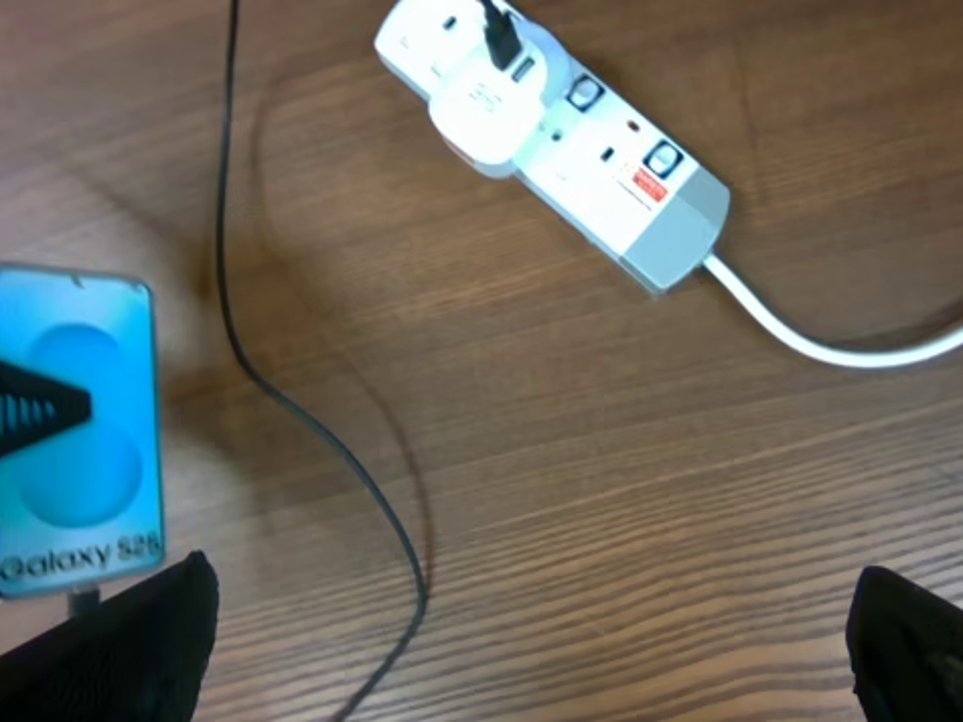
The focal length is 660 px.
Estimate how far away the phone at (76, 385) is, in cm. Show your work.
True size ~ 14.5 cm
Endpoints: (76, 272), (76, 587)
Apparent size = 587 - 272 = 315 px
Distance = focal length * true size / apparent size = 660 * 14.5 / 315 = 30.4 cm
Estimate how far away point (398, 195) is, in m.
0.37
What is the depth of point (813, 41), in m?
0.36
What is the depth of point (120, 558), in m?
0.30
